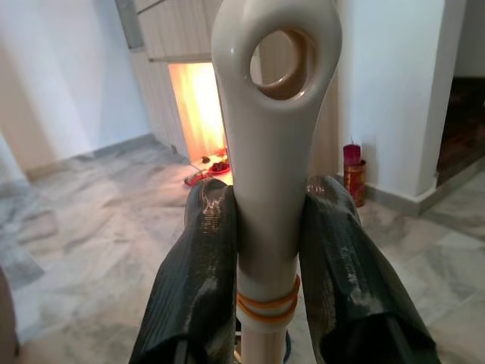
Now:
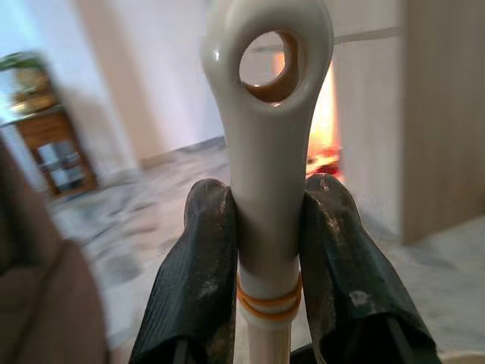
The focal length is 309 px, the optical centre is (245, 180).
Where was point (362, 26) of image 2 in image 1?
hidden
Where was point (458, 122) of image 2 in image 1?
hidden
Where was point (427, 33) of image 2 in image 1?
[275, 59]
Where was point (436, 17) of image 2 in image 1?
[280, 48]
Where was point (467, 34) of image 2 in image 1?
hidden
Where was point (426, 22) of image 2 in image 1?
[274, 51]
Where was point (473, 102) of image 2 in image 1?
hidden
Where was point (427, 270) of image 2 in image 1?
hidden
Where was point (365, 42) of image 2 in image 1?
hidden
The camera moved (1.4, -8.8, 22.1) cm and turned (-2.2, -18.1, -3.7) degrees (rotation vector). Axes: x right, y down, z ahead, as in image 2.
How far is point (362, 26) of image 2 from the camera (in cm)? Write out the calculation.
Match in image 1: hidden, so can't triangulate
Estimated depth: about 91.4 cm
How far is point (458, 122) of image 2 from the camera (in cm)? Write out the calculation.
Match in image 1: hidden, so can't triangulate
Estimated depth: about 91.2 cm
